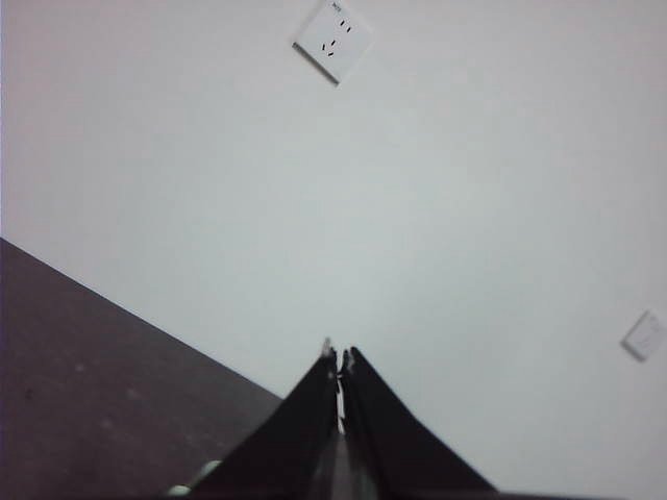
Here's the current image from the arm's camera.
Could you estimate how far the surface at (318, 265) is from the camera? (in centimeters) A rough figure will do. Around 77cm
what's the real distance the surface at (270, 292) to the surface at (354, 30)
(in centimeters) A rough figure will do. Around 42cm
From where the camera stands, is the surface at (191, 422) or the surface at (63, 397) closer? The surface at (63, 397)
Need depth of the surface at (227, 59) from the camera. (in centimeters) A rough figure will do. Around 67cm
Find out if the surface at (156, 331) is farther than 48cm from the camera Yes
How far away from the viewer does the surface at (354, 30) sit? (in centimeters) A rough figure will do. Around 71cm
